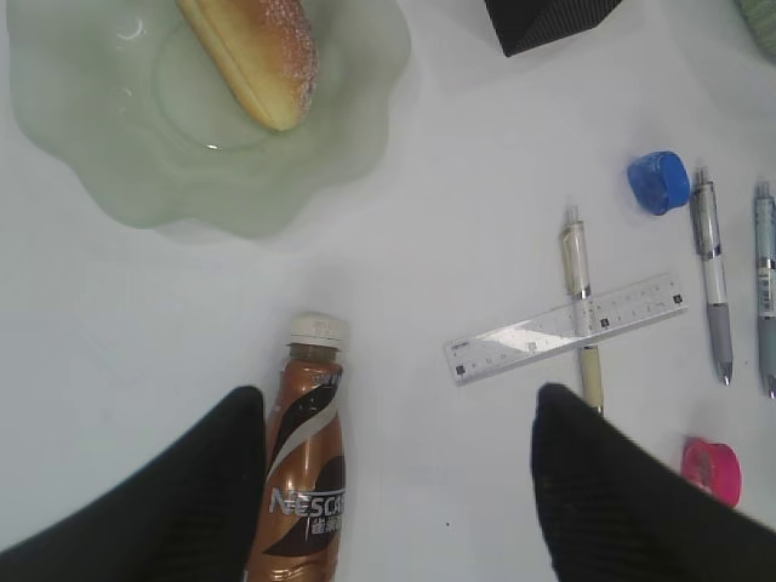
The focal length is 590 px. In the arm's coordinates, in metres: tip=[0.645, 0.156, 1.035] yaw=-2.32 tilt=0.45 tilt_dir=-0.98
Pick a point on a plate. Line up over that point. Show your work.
Plate: pixel (119, 93)
Going straight down, the gripper lands at: (348, 346)
Offset right in the image: about -0.142 m
Offset up in the image: about 0.155 m
Image right, in the arm's axes = (cos(yaw), sin(yaw)) = (cos(-2.32), sin(-2.32)) = (-0.681, -0.732)
Image up, in the arm's axes = (-sin(yaw), cos(yaw)) = (0.732, -0.681)
Move = offset right * image right + offset up * image up = -0.142 * (-0.681, -0.732) + 0.155 * (0.732, -0.681) = (0.210, -0.002) m
Goal = tip + move = (0.645, 0.156) + (0.210, -0.002) = (0.855, 0.154) m
Distance to move = sqrt(0.210^2 + (-0.002)^2) = 0.210 m
Lined up to begin with (within 0.02 m)? 0.210 >= 0.02, so no
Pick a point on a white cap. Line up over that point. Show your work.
White cap: pixel (311, 327)
Going straight down, the gripper lands at: (348, 346)
Offset right in the image: about -0.023 m
Offset up in the image: about 0.013 m
Image right, in the arm's axes = (cos(yaw), sin(yaw)) = (cos(-2.32), sin(-2.32)) = (-0.681, -0.732)
Image up, in the arm's axes = (-sin(yaw), cos(yaw)) = (0.732, -0.681)
Move = offset right * image right + offset up * image up = -0.023 * (-0.681, -0.732) + 0.013 * (0.732, -0.681) = (0.025, 0.008) m
Goal = tip + move = (0.645, 0.156) + (0.025, 0.008) = (0.670, 0.164) m
Distance to move = sqrt(0.025^2 + 0.008^2) = 0.026 m
Lined up to begin with (within 0.02 m)? 0.026 >= 0.02, so no
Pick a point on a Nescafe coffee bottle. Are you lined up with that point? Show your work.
Nescafe coffee bottle: pixel (303, 506)
Going straight down, the gripper lands at: (348, 346)
Offset right in the image: about -0.024 m
Offset up in the image: about -0.081 m
Image right, in the arm's axes = (cos(yaw), sin(yaw)) = (cos(-2.32), sin(-2.32)) = (-0.681, -0.732)
Image up, in the arm's axes = (-sin(yaw), cos(yaw)) = (0.732, -0.681)
Move = offset right * image right + offset up * image up = -0.024 * (-0.681, -0.732) + (-0.081) * (0.732, -0.681) = (-0.043, 0.073) m
Goal = tip + move = (0.645, 0.156) + (-0.043, 0.073) = (0.602, 0.229) m
Distance to move = sqrt((-0.043)^2 + 0.073^2) = 0.085 m
Lined up (within 0.02 m)? 0.085 >= 0.02, so no
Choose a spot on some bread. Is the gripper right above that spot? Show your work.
Bread: pixel (260, 43)
Going straight down, the gripper lands at: (348, 346)
Offset right in the image: about -0.053 m
Offset up in the image: about 0.171 m
Image right, in the arm's axes = (cos(yaw), sin(yaw)) = (cos(-2.32), sin(-2.32)) = (-0.681, -0.732)
Image up, in the arm's axes = (-sin(yaw), cos(yaw)) = (0.732, -0.681)
Move = offset right * image right + offset up * image up = -0.053 * (-0.681, -0.732) + 0.171 * (0.732, -0.681) = (0.161, -0.078) m
Goal = tip + move = (0.645, 0.156) + (0.161, -0.078) = (0.806, 0.078) m
Distance to move = sqrt(0.161^2 + (-0.078)^2) = 0.179 m
Lined up (within 0.02 m)? 0.179 >= 0.02, so no
